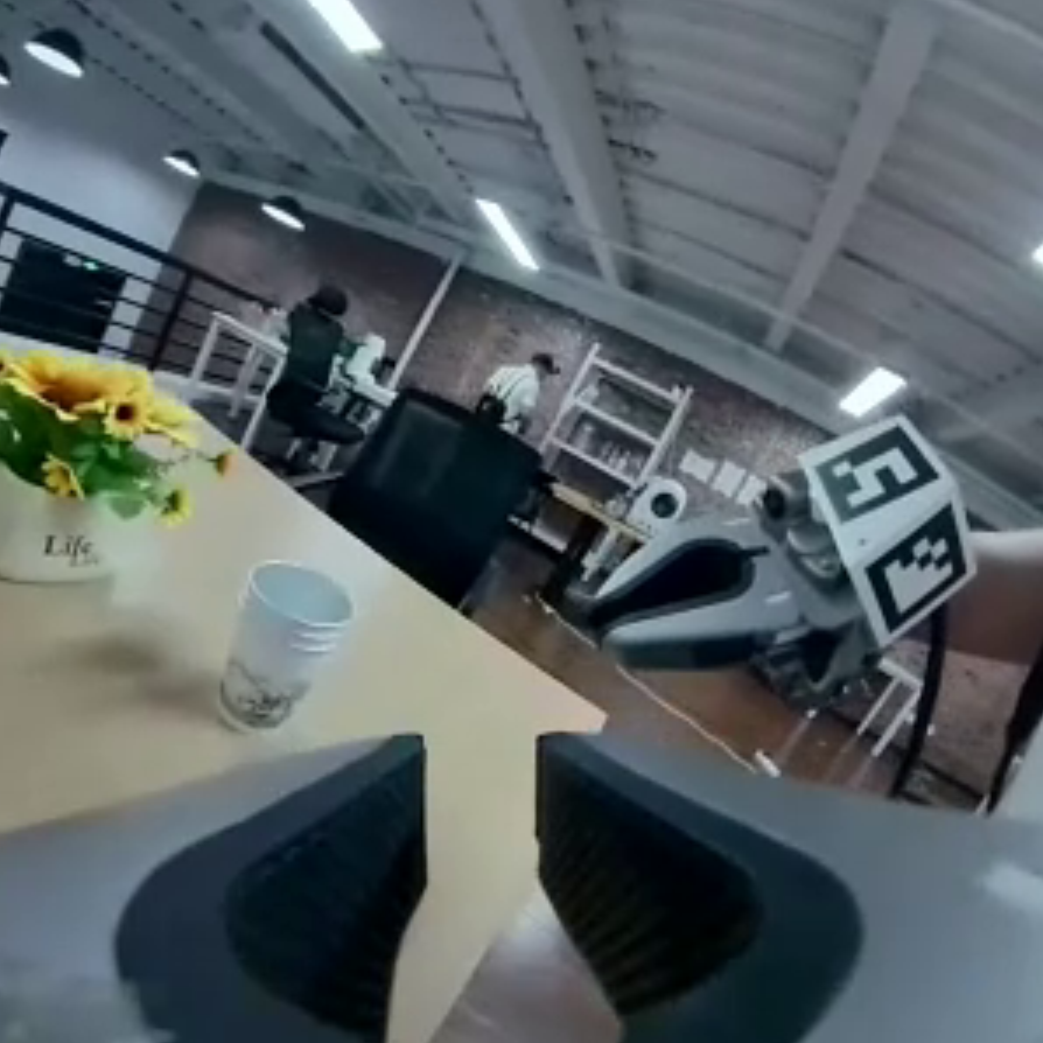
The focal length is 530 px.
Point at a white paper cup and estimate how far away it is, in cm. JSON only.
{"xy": [281, 642], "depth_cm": 30.4}
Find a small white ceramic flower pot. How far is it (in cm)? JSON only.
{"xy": [50, 547], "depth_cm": 33.1}
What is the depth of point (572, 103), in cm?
253.0
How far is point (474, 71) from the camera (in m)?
2.860
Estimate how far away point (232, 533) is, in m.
0.595
